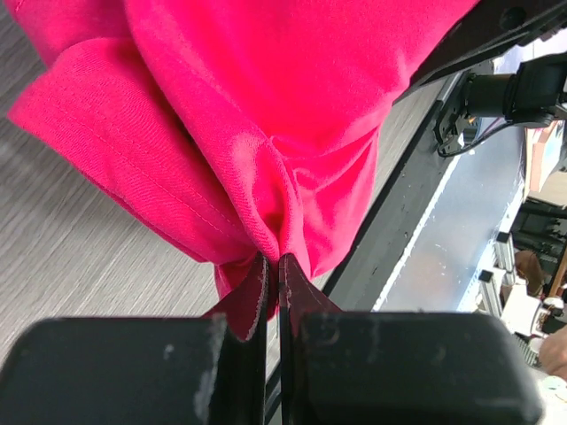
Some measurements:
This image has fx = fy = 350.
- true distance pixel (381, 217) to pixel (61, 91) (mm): 397
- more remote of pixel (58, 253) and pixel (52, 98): pixel (58, 253)
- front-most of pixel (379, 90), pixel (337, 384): pixel (337, 384)
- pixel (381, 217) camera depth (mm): 459
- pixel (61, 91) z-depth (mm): 125
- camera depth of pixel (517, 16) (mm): 130
